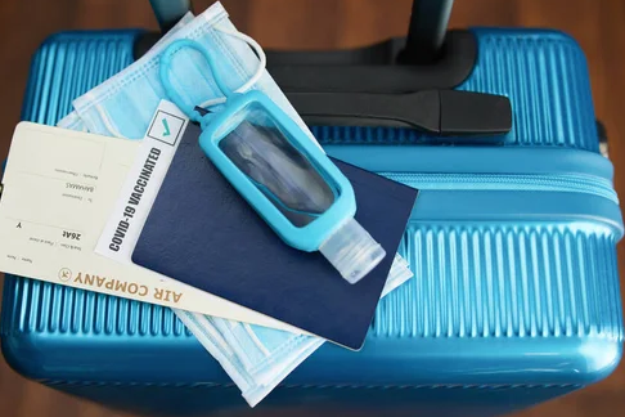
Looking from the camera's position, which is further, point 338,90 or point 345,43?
point 345,43

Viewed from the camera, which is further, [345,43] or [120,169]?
[345,43]

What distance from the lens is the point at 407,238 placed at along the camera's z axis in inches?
20.3

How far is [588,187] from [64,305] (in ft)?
1.41

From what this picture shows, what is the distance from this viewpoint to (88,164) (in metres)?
0.52

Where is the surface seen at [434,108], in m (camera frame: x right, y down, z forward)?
(0.10, -0.08, 0.54)

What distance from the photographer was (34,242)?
0.51 metres

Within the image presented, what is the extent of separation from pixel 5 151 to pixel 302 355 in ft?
2.29

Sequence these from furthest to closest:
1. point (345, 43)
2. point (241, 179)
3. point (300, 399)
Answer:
point (345, 43) → point (300, 399) → point (241, 179)

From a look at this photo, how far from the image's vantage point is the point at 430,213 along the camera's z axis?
521 mm

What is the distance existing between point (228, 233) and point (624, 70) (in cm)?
78

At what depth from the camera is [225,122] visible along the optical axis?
50 centimetres

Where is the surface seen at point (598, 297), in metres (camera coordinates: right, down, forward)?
(0.22, 0.07, 0.52)

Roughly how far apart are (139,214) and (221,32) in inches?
6.7

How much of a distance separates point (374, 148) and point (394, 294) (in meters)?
0.12

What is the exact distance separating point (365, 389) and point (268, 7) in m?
0.68

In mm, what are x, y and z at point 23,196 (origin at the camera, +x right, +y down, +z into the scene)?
(-230, -10, 516)

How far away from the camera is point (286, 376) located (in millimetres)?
502

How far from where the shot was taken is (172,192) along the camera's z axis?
1.66 ft

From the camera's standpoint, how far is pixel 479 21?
102cm

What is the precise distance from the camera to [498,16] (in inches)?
40.3

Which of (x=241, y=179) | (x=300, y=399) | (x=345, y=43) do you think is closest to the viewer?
(x=241, y=179)
